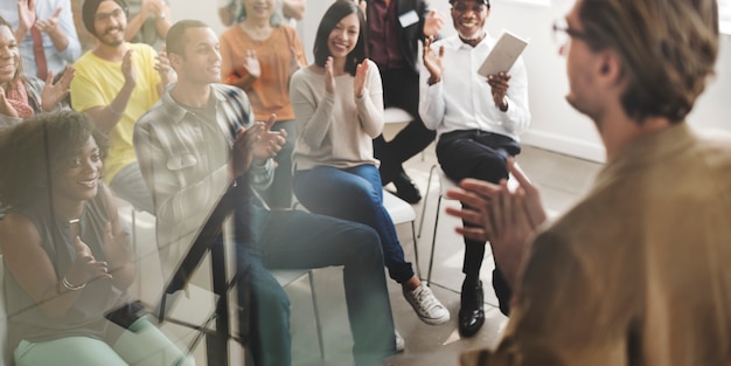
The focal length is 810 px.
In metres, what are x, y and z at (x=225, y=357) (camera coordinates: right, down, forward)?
(-0.39, 0.49, 2.30)

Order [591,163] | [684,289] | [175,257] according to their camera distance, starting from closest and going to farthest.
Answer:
[684,289]
[591,163]
[175,257]

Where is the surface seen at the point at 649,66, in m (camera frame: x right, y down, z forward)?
(0.40, -0.17, 1.15)

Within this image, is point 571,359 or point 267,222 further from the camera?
point 267,222

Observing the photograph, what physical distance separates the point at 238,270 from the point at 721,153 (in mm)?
1401

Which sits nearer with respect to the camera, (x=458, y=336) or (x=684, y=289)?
(x=684, y=289)

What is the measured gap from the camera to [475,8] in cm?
204

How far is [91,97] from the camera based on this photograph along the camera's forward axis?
1939mm

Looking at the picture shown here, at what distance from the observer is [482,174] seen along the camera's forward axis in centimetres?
192

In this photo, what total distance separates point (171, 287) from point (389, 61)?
2.79 feet

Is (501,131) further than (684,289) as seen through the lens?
Yes

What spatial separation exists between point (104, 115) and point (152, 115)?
0.39 feet

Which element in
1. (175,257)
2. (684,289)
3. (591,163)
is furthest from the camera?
(175,257)

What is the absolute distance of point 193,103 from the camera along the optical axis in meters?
2.09

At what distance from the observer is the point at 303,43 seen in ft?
6.87

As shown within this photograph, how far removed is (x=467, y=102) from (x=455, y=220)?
299 millimetres

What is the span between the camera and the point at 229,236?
7.32 feet

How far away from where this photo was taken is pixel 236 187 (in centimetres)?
220

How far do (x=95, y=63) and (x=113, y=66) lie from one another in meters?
0.05

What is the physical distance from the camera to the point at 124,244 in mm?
2102

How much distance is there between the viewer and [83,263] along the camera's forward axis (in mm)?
2047

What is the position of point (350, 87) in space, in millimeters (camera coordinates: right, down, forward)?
(-38, -249, 2115)

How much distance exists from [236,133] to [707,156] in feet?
4.24
